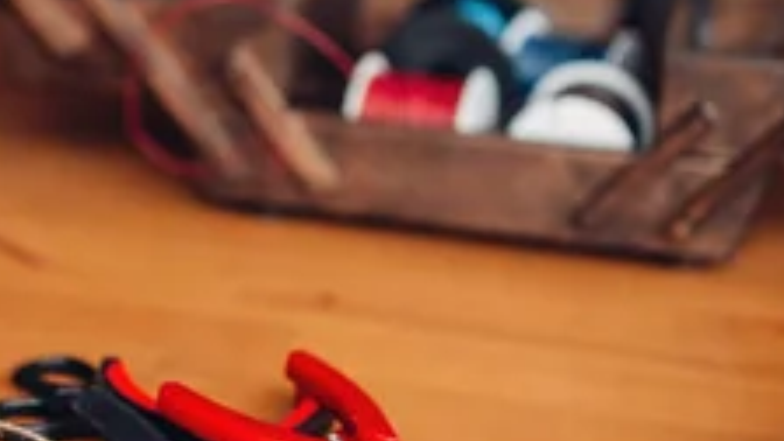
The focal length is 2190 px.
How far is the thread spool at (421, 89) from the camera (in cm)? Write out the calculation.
Opposite edges: (347, 84), (501, 102)
Actual size ~ 9.1 cm
Apparent size = sqrt((501 - 347)**2 + (102 - 84)**2) = 155 px
Depth = focal length * actual size / apparent size = 2190 * 9.1 / 155 = 128.6 cm
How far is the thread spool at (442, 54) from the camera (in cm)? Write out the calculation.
Opposite edges: (390, 31), (524, 94)
Actual size ~ 9.0 cm
Apparent size = sqrt((524 - 390)**2 + (94 - 31)**2) = 148 px
Depth = focal length * actual size / apparent size = 2190 * 9.0 / 148 = 133.2 cm
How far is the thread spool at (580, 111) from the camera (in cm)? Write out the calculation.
Opposite edges: (510, 120), (653, 133)
Actual size ~ 8.3 cm
Apparent size = sqrt((653 - 510)**2 + (133 - 120)**2) = 144 px
Depth = focal length * actual size / apparent size = 2190 * 8.3 / 144 = 126.2 cm
